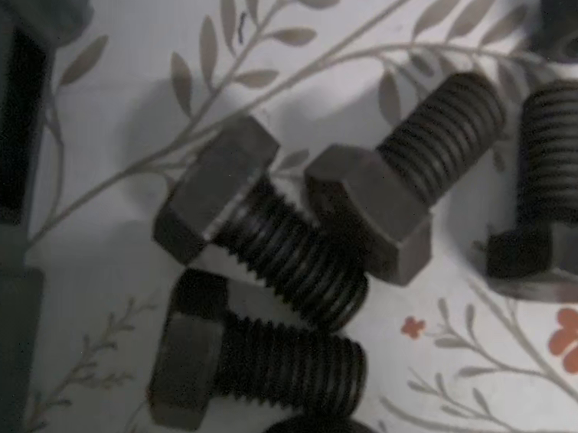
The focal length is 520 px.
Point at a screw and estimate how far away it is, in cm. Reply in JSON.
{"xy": [221, 355], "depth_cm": 8.0}
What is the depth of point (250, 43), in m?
0.095
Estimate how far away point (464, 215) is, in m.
0.098
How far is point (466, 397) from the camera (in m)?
0.099
